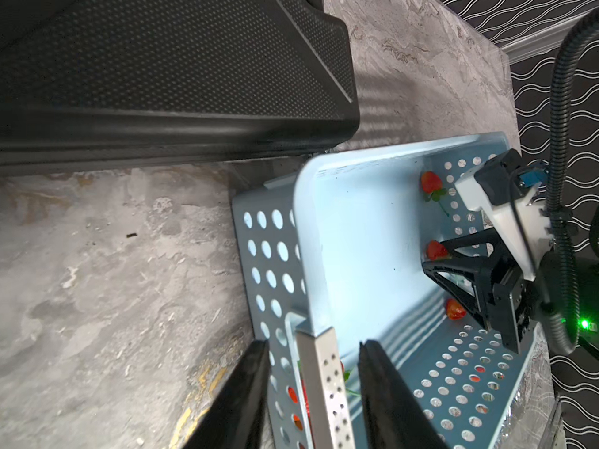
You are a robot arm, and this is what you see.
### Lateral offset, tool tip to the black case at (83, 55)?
left 2.8in

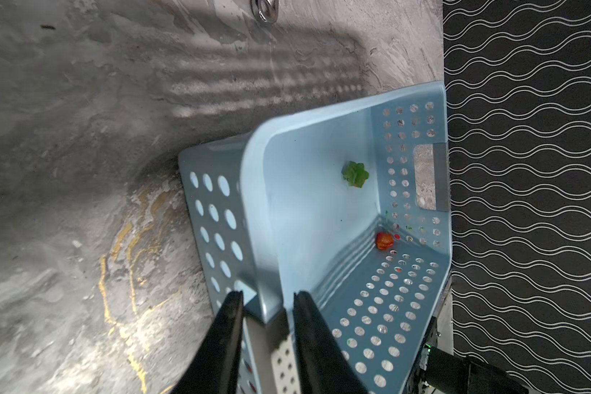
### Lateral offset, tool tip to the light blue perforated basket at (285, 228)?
right 0.4in

